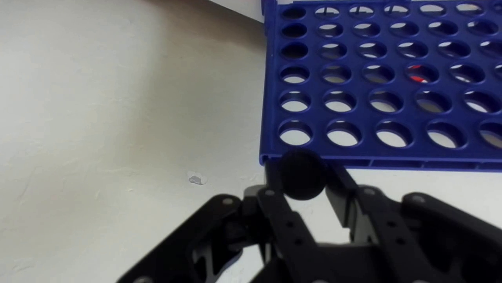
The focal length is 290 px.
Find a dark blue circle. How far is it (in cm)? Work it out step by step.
Position in the image: (302, 174)
Opposite edges: (297, 149), (309, 199)
Span in pixels = √((309 - 297)² + (199 - 149)²) = 51 px
Physical span ≈ 2.9 cm
Distance from the camera = focal length × physical span / span in pixels = 290 × 2.9 / 51 = 16.5 cm
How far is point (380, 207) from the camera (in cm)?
10.8
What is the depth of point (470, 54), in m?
0.244
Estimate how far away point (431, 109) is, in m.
0.220
